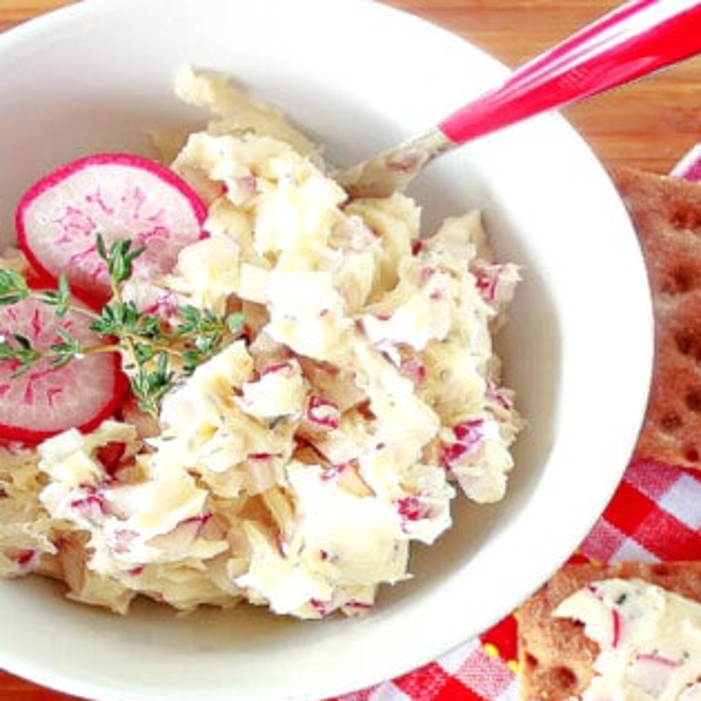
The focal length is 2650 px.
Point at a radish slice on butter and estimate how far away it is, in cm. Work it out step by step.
Pixel: (107, 216)
Opposite edges: (18, 232), (203, 203)
Size in pixels = sqrt((203 - 18)**2 + (232 - 203)**2) = 187 px
True size ~ 2.4 cm
Distance from the camera = focal length * true size / size in pixels = 2650 * 2.4 / 187 = 34.0 cm
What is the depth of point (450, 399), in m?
0.34
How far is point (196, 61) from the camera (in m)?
0.35
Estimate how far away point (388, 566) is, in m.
0.34
